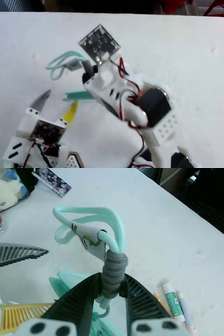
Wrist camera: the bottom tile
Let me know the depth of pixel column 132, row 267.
The estimated depth of pixel column 132, row 267 from the camera is 0.384m.
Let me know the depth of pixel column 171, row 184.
The estimated depth of pixel column 171, row 184 from the camera is 1.301m.
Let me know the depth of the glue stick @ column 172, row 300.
The estimated depth of the glue stick @ column 172, row 300 from the camera is 0.349m.
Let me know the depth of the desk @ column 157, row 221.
The estimated depth of the desk @ column 157, row 221 from the camera is 0.449m.
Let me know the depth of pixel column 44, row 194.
The estimated depth of pixel column 44, row 194 from the camera is 0.448m.
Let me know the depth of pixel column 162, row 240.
The estimated depth of pixel column 162, row 240 from the camera is 0.424m.
